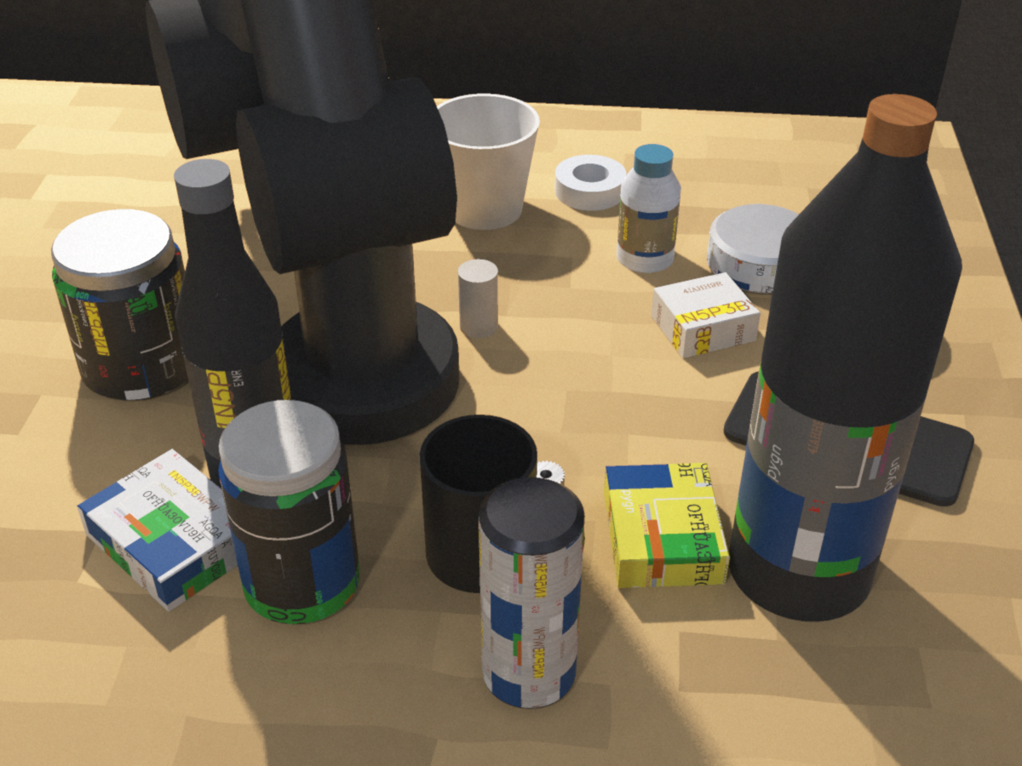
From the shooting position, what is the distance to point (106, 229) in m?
0.856

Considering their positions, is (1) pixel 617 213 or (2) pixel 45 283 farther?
(1) pixel 617 213

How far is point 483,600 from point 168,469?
0.836 ft

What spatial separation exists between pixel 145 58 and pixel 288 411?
0.796m

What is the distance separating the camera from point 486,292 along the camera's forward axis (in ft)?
3.016

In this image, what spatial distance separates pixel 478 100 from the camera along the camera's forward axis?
41.76 inches

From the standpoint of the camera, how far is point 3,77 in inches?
54.44

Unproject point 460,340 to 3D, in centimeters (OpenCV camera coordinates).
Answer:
(-3.8, -3.2, 94.3)

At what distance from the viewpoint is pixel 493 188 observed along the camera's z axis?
1024mm

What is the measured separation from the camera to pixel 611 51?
1.297m

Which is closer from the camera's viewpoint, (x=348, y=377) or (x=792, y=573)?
(x=792, y=573)

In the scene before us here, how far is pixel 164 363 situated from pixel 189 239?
0.198 metres

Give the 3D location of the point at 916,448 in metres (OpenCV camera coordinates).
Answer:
(0.272, 0.044, 0.842)

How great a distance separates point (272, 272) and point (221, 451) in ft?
1.180

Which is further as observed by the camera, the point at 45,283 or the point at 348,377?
the point at 45,283

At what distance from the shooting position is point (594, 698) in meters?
0.699

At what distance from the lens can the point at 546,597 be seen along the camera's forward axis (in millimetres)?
630
